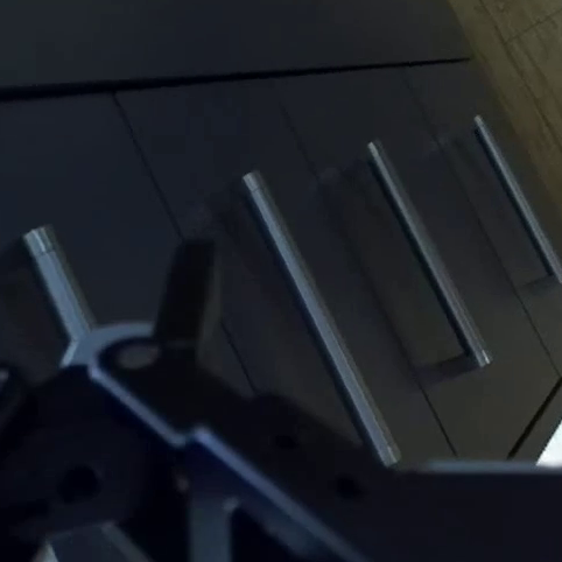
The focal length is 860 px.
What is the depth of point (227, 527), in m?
0.097
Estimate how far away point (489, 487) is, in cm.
9.4
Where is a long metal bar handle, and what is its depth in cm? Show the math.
Location: (426, 250)
Edges: (371, 141), (484, 365)
Apparent size = √((484 − 371)² + (365 − 141)²) = 251 px
Real size ≈ 17.6 cm
Distance from the camera = focal length × real size ÷ apparent size = 860 × 17.6 ÷ 251 = 60.3 cm
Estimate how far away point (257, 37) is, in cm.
61.1
